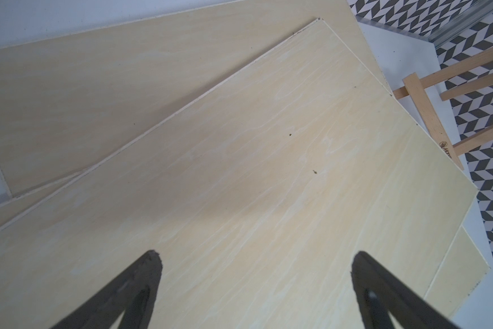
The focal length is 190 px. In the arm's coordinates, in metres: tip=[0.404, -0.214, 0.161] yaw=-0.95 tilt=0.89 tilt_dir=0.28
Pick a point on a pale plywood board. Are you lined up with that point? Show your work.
Pale plywood board: at (67, 96)
Spot straight below the gripper: (200, 257)
Gap right in the image ≈ -0.141 m
Gap up in the image ≈ 0.143 m
Image right, in the arm's axes = (cos(yaw), sin(yaw)) = (cos(-0.95), sin(-0.95)) = (0.582, -0.813)
Image up, in the arm's axes = (-sin(yaw), cos(yaw)) = (0.813, 0.582)
Move = gap right × image right + gap up × image up = -0.141 × (0.582, -0.813) + 0.143 × (0.813, 0.582) = (0.034, 0.198) m
New position = tip + move = (0.404, -0.214) + (0.034, 0.198) = (0.438, -0.016) m
Distance to move = √(0.034² + 0.198²) = 0.201 m
Lined up (within 0.02 m)? 0.201 ≥ 0.02, so no
